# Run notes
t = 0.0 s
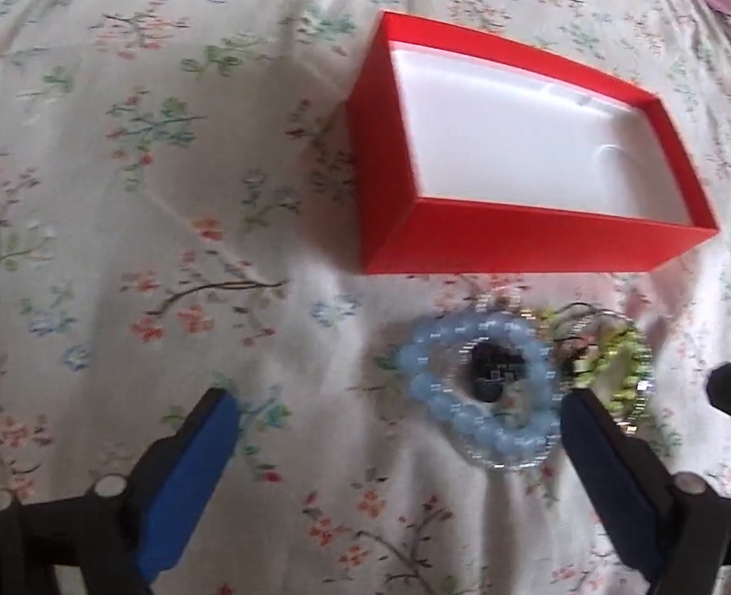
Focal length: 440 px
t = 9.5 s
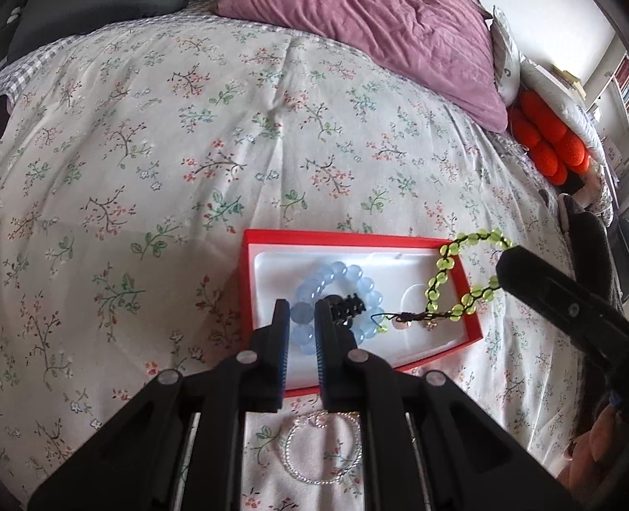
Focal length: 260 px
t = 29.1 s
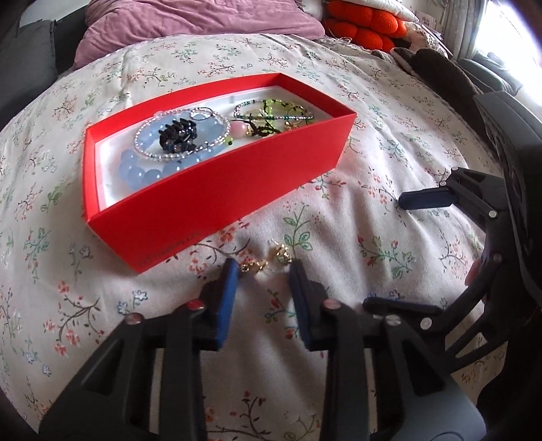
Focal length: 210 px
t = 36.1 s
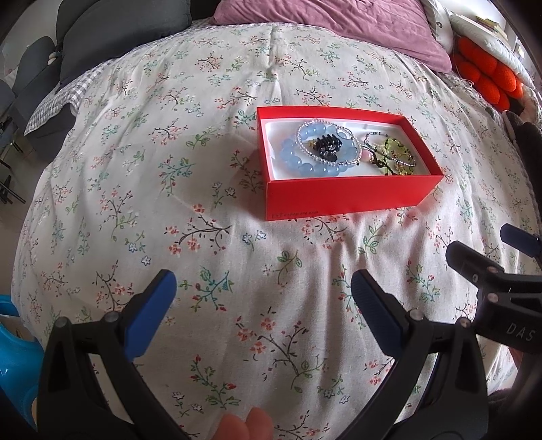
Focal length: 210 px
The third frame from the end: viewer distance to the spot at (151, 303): 5.7 inches.
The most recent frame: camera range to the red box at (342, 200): 6.5 inches.
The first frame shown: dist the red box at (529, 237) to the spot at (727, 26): 32.5 inches.
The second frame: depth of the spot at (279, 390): 2.8 inches.
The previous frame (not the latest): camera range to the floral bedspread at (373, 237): 5.4 inches.
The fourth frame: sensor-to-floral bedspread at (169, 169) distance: 8.2 inches.
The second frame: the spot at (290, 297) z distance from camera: 5.8 inches.
